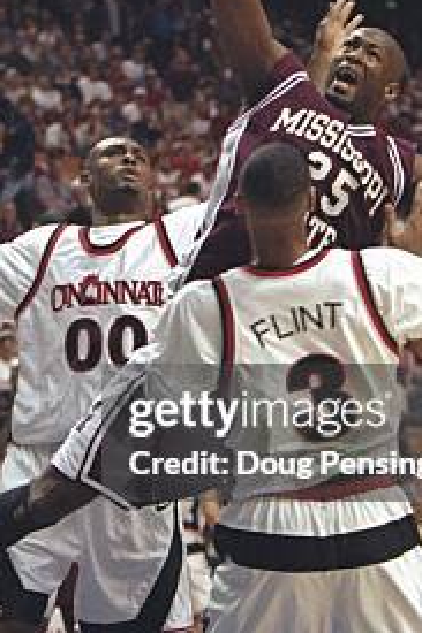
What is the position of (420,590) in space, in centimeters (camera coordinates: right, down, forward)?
(56, 73, 564)

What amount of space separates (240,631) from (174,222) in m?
2.02

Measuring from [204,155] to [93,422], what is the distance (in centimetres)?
1519

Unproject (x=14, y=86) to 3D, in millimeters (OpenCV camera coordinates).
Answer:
(-1951, -2292, 20856)

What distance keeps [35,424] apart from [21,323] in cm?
35

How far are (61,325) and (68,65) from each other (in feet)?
50.0

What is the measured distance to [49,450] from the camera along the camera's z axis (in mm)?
7244

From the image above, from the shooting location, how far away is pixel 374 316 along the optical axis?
564cm

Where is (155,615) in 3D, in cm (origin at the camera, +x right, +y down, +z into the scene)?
(-18, 100, 710)

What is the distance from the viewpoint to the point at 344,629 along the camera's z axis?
18.7 feet

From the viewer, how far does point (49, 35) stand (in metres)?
22.5

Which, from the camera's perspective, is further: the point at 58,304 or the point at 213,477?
the point at 58,304

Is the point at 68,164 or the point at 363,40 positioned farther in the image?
the point at 68,164

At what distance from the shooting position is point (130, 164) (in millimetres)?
7395

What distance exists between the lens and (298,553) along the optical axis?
223 inches

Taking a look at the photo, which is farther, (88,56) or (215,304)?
(88,56)

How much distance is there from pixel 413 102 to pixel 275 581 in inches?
784

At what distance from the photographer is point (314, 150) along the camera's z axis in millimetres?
6560

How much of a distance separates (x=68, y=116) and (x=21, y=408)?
13.9 metres

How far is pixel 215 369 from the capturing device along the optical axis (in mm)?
5720

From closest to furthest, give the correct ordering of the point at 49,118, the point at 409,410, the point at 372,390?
the point at 372,390 < the point at 409,410 < the point at 49,118

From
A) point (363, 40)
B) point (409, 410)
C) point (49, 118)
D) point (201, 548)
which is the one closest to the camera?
point (363, 40)

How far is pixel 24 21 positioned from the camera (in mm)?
22574
